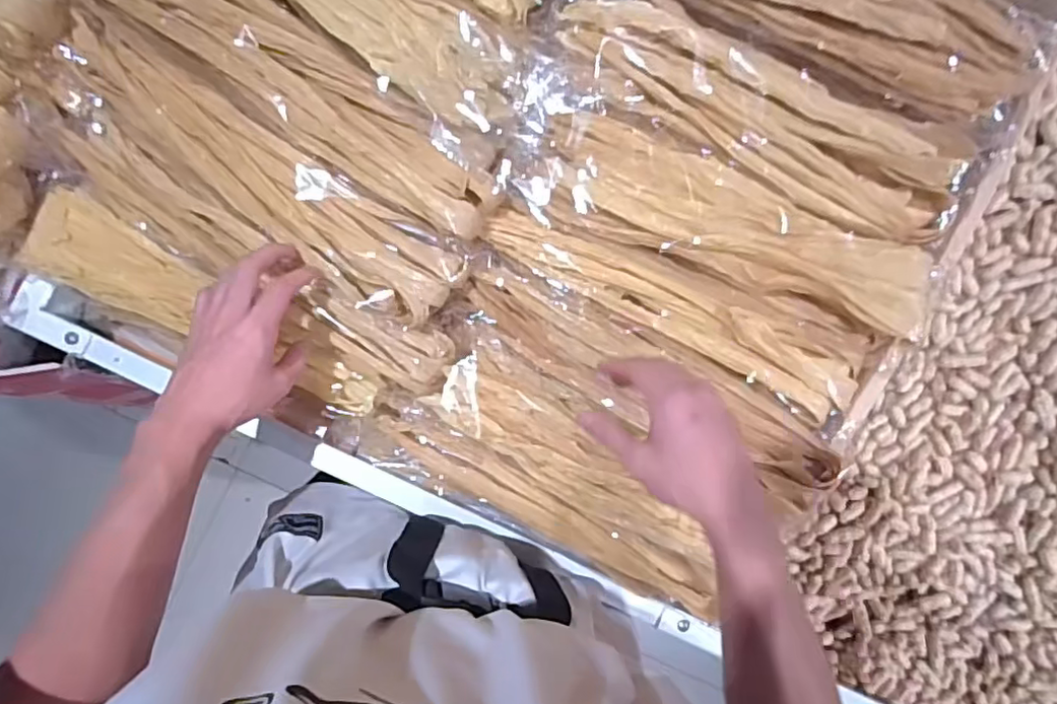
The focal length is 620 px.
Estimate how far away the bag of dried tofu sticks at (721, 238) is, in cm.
51.5
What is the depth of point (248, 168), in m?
0.52
